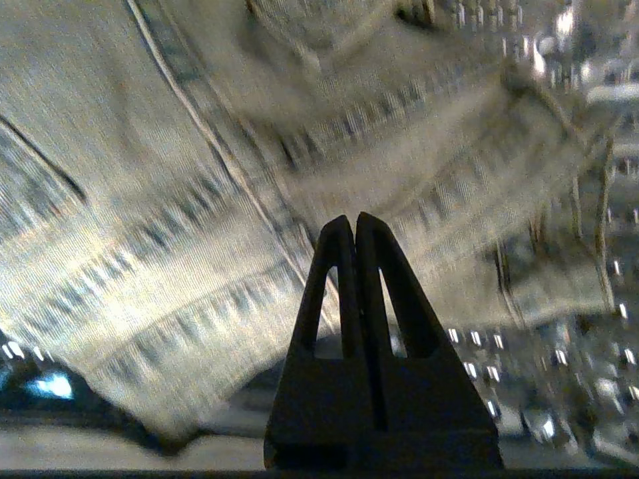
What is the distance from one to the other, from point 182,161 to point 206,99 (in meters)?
0.021

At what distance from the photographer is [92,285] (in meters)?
0.145

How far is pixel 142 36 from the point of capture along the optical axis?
5.17 inches

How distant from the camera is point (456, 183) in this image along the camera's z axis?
0.545 ft

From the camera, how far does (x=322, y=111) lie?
0.150 meters

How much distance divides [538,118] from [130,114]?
16.0 centimetres

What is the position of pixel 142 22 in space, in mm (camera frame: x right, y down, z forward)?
(-55, -67, 131)

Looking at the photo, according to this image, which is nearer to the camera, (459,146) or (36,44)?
(36,44)

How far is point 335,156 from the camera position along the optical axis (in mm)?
150

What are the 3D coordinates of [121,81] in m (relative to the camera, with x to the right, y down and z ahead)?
(-0.060, -0.048, 0.129)

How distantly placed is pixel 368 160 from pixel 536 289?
8.8 cm

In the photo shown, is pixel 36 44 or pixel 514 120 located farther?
pixel 514 120

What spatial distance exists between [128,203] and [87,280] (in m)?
0.032

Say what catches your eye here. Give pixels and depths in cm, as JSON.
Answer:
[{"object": "light denim garment", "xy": [170, 220], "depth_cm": 14.0}]

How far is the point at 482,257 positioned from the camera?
0.574 feet

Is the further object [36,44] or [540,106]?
[540,106]

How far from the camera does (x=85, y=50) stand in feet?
0.410

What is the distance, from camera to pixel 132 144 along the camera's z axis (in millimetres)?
133
